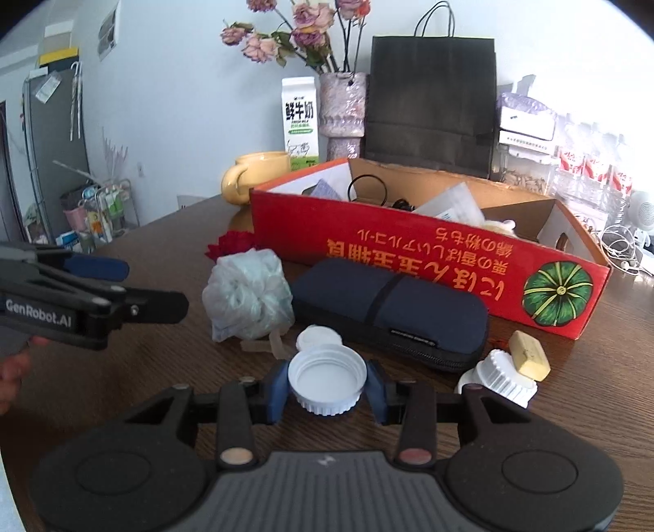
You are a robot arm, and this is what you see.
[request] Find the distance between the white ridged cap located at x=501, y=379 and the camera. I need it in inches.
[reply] 5.4 inches
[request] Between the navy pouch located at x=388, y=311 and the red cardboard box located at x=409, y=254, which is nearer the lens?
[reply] the navy pouch
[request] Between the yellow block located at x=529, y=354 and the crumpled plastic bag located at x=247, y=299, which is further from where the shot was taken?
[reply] the crumpled plastic bag
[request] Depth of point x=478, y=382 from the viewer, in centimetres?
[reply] 14.9 centimetres
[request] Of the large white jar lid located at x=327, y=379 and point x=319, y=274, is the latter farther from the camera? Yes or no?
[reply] yes
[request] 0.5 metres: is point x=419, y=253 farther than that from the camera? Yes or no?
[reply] no
